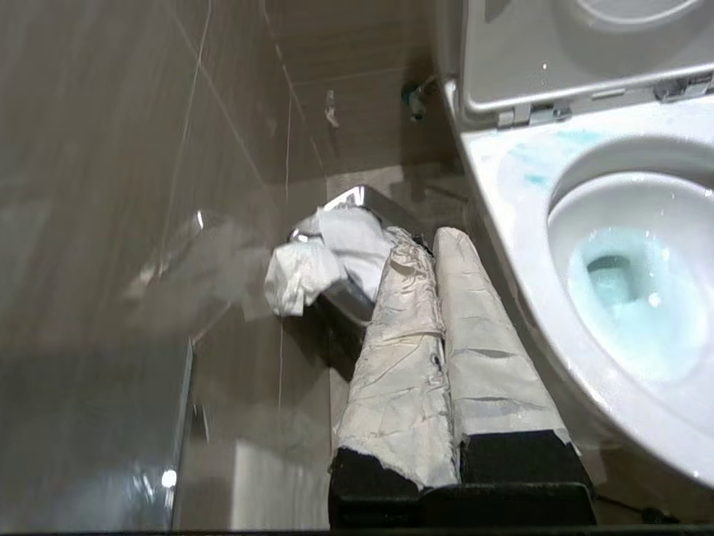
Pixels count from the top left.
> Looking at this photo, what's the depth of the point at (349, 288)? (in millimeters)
694 mm
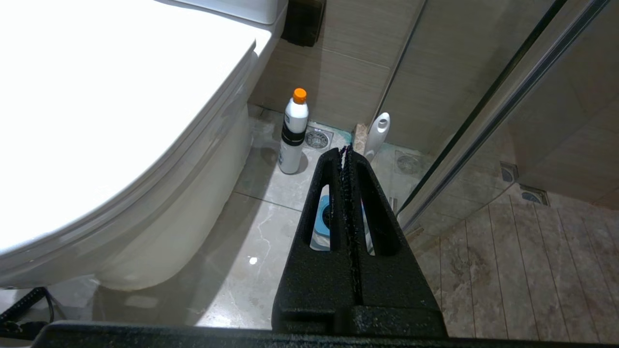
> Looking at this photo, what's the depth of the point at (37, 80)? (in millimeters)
392 mm
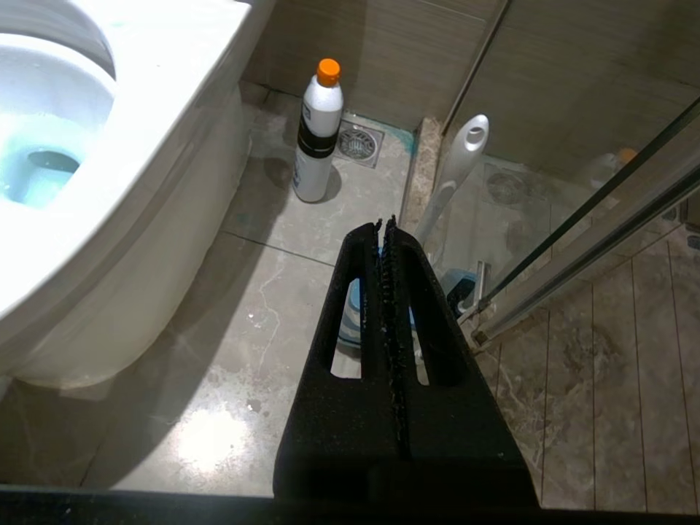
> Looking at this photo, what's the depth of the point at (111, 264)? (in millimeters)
386 mm
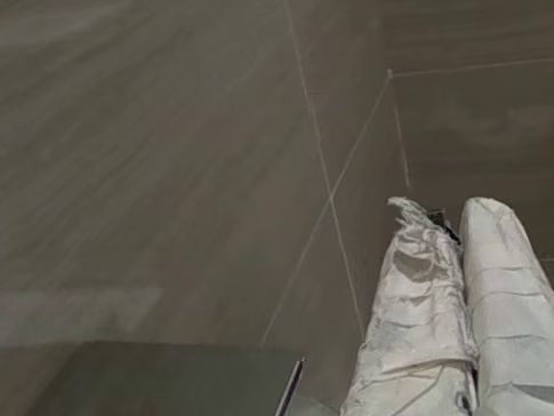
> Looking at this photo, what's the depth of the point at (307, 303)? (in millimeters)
646 mm
